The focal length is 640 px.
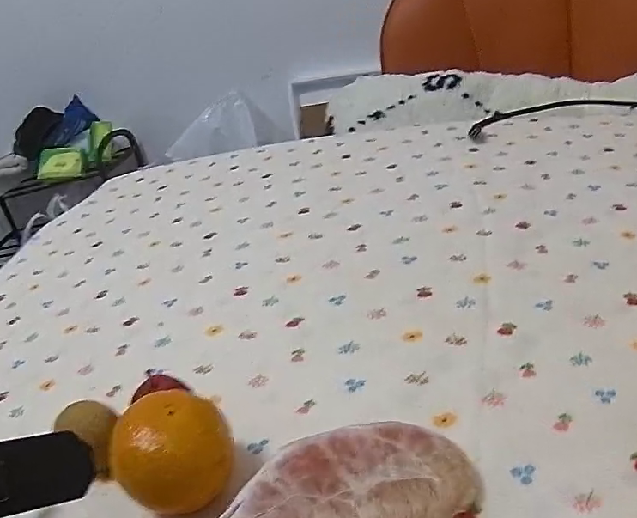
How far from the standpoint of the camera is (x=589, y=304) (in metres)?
0.238

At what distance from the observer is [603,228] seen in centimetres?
28.8

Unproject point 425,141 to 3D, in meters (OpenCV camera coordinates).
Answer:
(0.074, -0.083, 0.439)

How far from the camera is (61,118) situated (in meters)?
1.752

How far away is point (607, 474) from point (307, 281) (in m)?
0.169

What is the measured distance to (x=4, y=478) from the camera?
0.123m

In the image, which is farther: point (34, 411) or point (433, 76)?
point (433, 76)

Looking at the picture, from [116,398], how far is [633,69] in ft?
2.362

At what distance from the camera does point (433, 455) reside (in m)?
0.166

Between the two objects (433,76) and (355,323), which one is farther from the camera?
(433,76)

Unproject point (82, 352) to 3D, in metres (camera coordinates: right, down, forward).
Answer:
(-0.112, 0.042, 0.289)

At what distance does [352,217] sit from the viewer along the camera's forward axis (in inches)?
13.78

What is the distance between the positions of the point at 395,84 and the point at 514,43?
0.574 ft

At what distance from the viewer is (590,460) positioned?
0.171m

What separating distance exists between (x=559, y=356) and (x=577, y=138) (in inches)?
9.17

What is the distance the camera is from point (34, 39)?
5.743 ft

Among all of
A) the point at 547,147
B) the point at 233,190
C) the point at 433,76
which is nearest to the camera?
the point at 547,147

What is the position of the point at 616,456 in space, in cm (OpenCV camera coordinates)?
(9.0, 5.4, 17.0)

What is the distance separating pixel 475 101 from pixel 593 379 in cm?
57.9

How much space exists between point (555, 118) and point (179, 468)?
37.9 centimetres

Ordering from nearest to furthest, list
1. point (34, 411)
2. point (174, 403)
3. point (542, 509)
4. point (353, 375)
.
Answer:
point (542, 509), point (174, 403), point (353, 375), point (34, 411)

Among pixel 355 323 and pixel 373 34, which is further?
pixel 373 34

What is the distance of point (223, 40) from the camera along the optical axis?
1681mm
